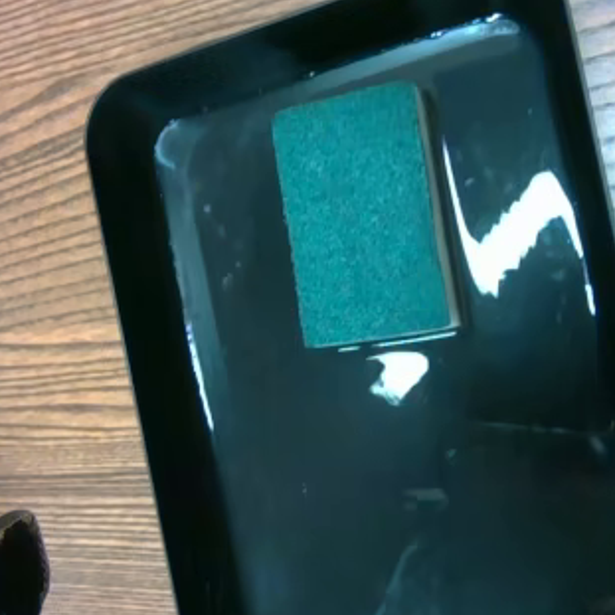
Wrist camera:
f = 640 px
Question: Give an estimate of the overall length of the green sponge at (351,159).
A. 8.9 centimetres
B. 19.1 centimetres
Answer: A

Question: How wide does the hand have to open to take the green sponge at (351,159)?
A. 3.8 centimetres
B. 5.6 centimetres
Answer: B

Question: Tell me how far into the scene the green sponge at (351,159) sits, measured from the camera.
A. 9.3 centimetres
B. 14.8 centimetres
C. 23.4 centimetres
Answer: C

